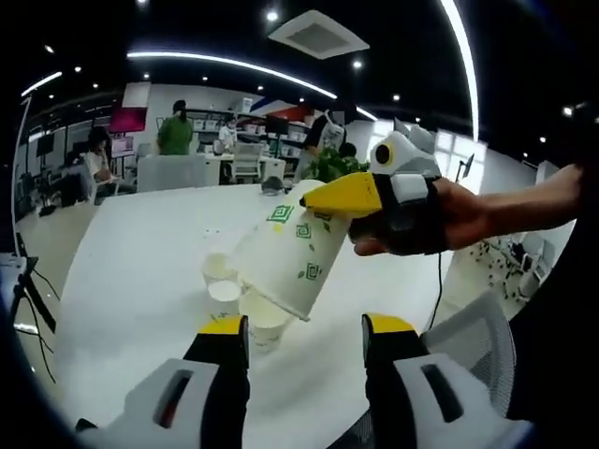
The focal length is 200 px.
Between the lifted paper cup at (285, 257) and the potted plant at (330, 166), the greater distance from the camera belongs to the potted plant.
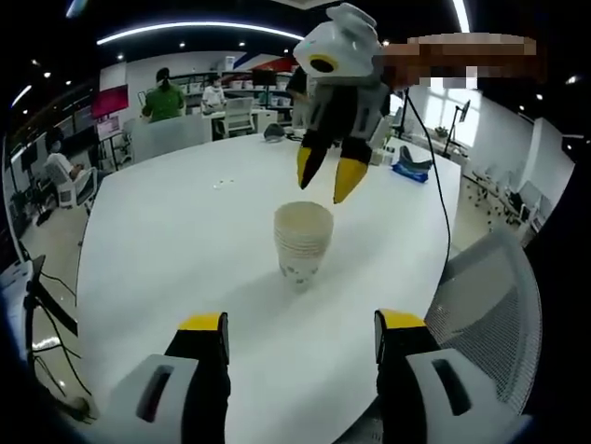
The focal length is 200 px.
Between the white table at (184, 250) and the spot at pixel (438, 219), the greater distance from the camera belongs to the spot at pixel (438, 219).
